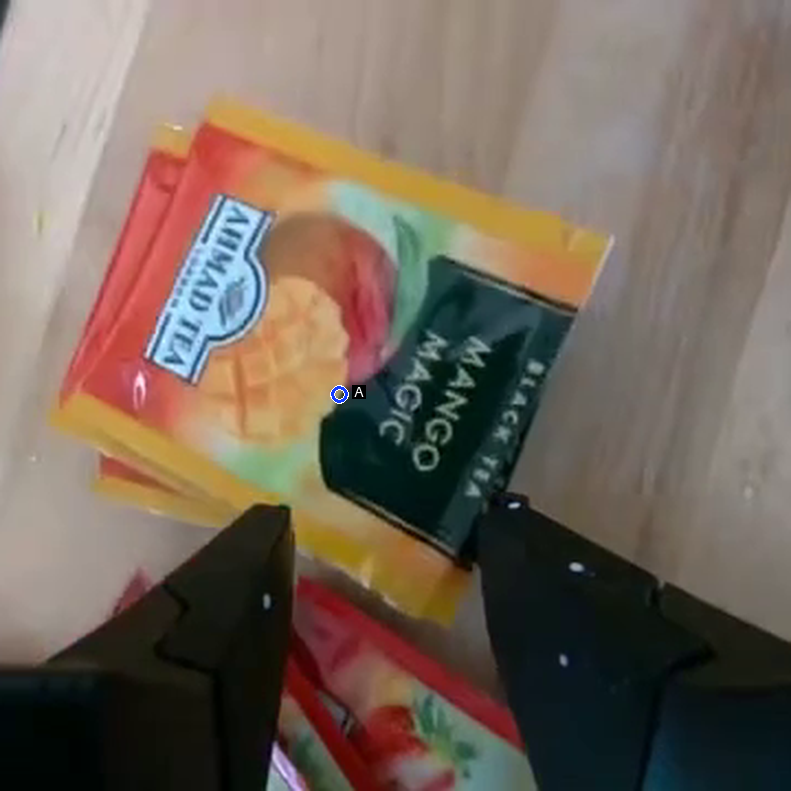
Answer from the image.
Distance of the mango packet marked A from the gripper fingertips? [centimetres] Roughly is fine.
2
